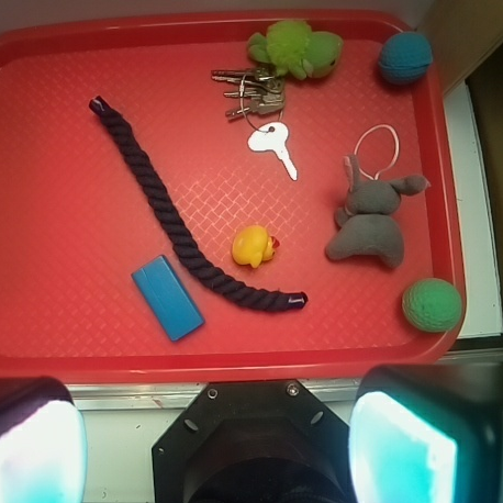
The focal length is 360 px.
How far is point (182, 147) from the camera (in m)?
0.31
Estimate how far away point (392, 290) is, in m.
0.29
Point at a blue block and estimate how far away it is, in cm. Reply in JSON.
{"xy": [167, 298], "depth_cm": 29.5}
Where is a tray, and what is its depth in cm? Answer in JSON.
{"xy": [38, 165], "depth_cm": 32.3}
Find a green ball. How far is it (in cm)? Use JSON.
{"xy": [432, 304], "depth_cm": 26.4}
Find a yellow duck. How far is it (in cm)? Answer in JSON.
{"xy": [254, 247], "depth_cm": 27.7}
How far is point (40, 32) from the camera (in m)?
0.32
